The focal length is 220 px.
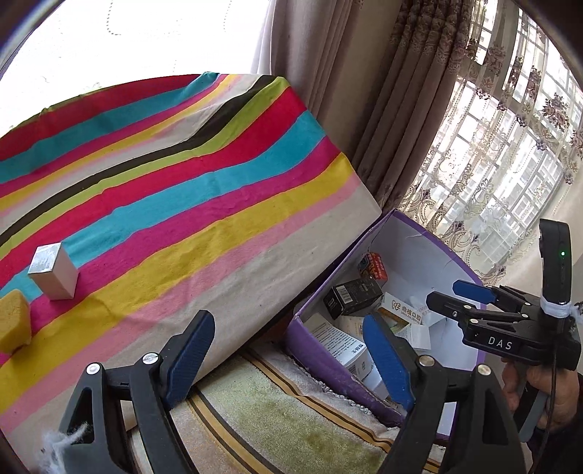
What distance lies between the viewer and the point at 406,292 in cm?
38.8

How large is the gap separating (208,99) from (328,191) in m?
0.383

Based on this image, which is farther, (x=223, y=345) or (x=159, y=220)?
(x=159, y=220)

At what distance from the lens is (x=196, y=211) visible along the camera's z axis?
256 millimetres

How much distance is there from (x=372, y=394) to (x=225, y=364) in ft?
0.415

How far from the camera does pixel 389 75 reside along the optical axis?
0.638 meters

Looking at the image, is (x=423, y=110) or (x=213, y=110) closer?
(x=213, y=110)

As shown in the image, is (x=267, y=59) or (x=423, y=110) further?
(x=423, y=110)

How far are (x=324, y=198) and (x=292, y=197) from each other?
0.054 m

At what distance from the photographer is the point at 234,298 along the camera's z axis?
19.2cm

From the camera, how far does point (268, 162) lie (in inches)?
14.87

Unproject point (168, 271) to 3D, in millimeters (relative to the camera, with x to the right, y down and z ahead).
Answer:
(-113, 18, 191)

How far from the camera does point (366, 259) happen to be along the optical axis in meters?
0.379

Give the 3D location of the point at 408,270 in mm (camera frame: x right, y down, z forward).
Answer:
(241, 38, 401)

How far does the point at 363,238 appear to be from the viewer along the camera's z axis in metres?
0.285

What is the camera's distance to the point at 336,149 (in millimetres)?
376

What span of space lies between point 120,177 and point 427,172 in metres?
1.145

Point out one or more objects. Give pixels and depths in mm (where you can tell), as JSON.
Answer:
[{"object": "small white box", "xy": [55, 272]}, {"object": "striped bench", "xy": [182, 190], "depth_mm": 279}, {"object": "yellow sponge", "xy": [13, 321]}]
